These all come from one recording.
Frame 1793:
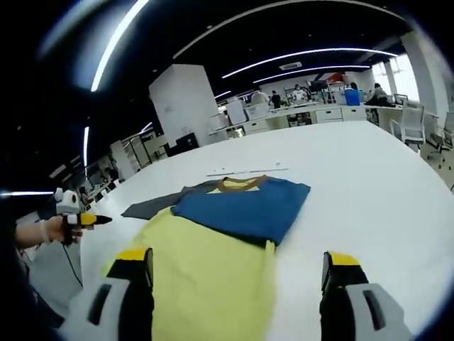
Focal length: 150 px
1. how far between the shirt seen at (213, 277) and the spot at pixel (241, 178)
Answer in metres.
0.28
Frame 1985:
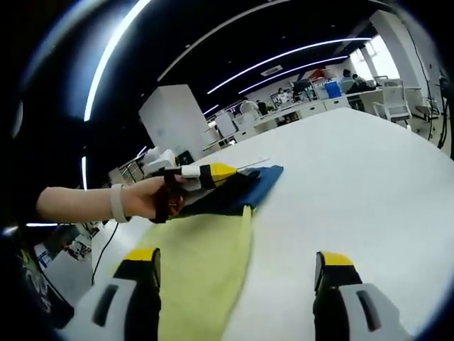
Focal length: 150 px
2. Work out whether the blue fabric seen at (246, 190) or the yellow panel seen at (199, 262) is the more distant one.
blue fabric
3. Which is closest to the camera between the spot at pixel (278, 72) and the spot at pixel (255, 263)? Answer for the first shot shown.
spot at pixel (255, 263)
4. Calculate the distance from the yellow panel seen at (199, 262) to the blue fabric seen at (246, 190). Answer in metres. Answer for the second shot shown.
0.16
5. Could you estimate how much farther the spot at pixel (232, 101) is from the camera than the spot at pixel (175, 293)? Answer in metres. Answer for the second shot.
5.61
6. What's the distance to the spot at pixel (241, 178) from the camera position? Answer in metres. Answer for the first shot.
0.41
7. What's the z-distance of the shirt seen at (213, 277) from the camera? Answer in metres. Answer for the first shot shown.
0.16
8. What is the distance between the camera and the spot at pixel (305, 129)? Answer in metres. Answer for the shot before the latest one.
0.72
